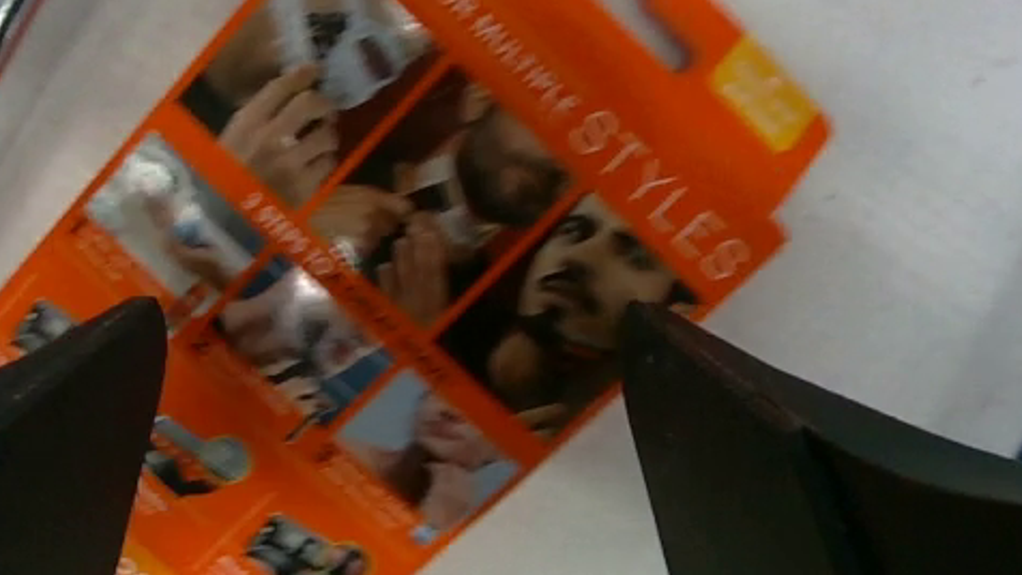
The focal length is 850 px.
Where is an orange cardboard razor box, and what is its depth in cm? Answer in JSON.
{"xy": [393, 211], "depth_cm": 16.6}
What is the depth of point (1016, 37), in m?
0.16
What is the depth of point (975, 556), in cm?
5.5
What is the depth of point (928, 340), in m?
0.17
